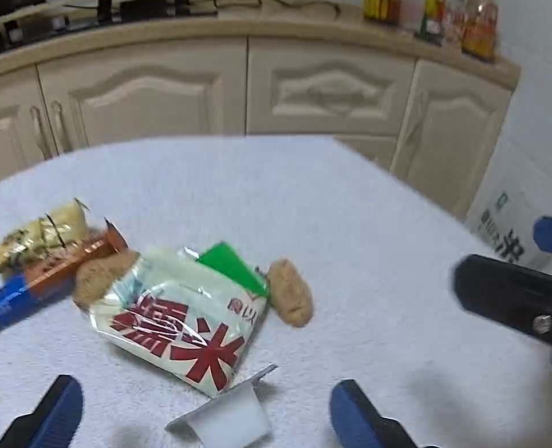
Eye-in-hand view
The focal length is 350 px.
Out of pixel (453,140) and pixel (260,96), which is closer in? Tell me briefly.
I'd say pixel (260,96).

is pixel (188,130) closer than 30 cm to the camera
nope

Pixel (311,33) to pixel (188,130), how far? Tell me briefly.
That's roughly 34.5 cm.

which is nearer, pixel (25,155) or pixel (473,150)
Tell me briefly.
It's pixel (25,155).

